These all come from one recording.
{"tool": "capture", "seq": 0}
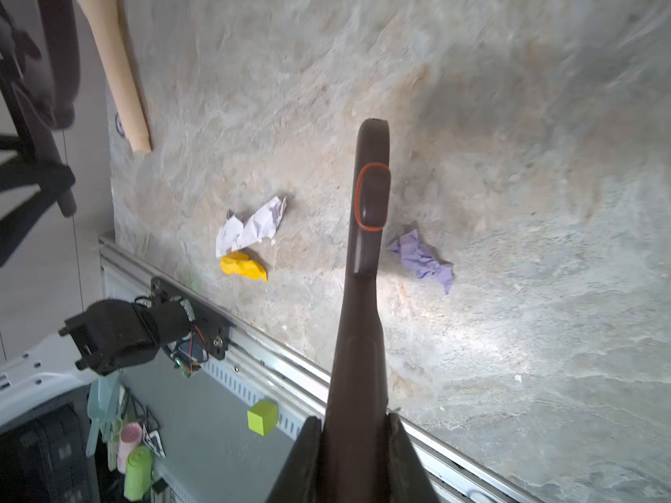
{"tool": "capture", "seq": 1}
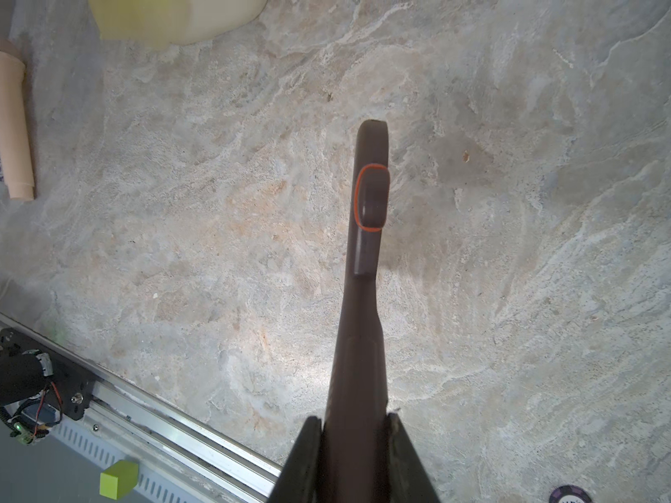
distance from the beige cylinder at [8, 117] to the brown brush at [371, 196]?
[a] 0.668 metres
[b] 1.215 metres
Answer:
[a] 0.668 metres
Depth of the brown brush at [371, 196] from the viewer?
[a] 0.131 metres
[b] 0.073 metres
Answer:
[a] 0.131 metres
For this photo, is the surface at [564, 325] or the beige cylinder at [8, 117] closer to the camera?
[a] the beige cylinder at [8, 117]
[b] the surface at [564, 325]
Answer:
[b] the surface at [564, 325]
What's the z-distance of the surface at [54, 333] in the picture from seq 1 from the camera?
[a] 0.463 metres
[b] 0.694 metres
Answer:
[a] 0.463 metres
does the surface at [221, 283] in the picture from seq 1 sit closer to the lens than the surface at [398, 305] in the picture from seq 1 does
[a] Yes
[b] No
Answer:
[b] No
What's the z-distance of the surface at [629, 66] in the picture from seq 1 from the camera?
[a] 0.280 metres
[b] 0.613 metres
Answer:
[a] 0.280 metres
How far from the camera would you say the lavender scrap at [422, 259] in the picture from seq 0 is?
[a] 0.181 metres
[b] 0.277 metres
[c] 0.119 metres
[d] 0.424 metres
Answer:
[b] 0.277 metres
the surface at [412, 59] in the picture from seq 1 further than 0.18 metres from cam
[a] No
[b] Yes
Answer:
[b] Yes
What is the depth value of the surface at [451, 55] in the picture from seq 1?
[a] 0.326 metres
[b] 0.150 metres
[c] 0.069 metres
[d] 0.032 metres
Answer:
[a] 0.326 metres
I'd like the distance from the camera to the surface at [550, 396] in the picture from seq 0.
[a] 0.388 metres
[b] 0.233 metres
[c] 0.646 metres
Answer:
[b] 0.233 metres
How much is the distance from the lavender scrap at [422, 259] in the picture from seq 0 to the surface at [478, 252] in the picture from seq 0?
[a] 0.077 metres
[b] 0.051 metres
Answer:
[b] 0.051 metres
